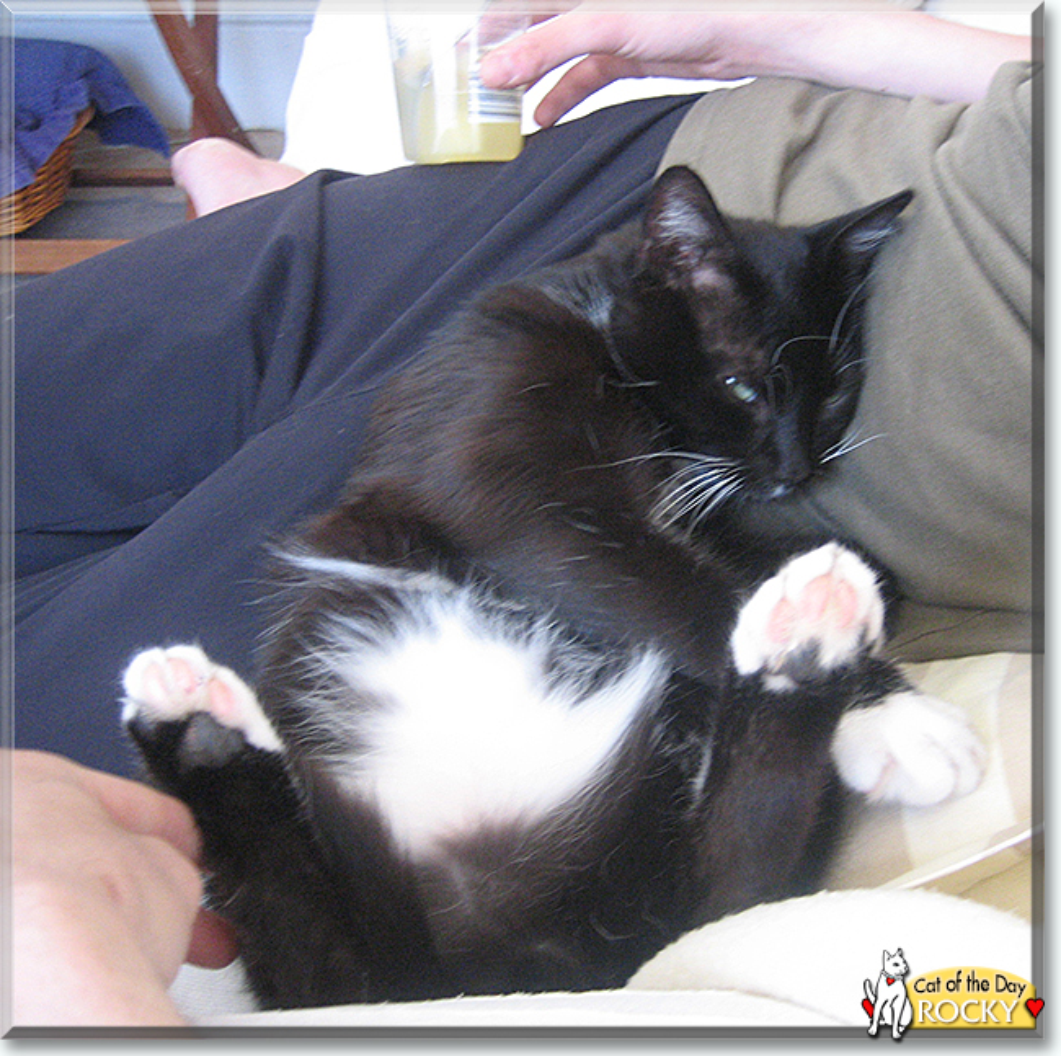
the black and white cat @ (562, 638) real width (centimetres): 21.1
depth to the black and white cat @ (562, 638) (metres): 0.431
